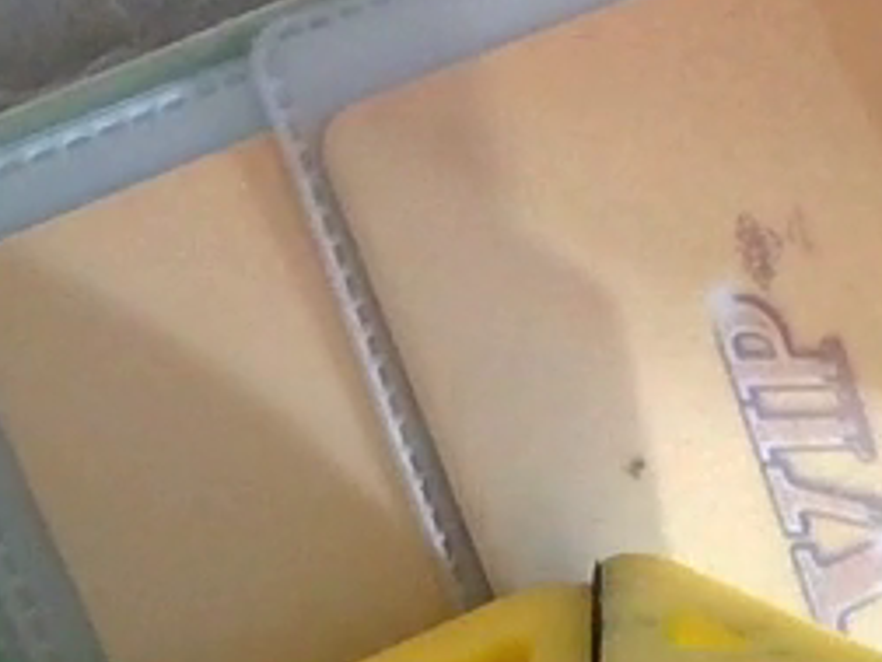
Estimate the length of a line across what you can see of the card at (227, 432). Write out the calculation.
Actual size ≈ 2.0 cm
Opposite edges: (40, 510), (360, 378)
Apparent size = √((360 - 40)² + (510 - 378)²) = 346 px
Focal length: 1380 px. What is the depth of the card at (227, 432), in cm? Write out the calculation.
Distance from the camera = focal length · actual size / apparent size = 1380 · 2.0 / 346 = 8.0 cm
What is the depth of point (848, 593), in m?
0.104
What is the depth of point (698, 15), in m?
0.101
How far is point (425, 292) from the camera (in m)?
0.091
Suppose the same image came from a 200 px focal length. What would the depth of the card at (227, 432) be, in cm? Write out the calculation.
Distance from the camera = focal length · actual size / apparent size = 200 · 2.0 / 346 = 1.2 cm
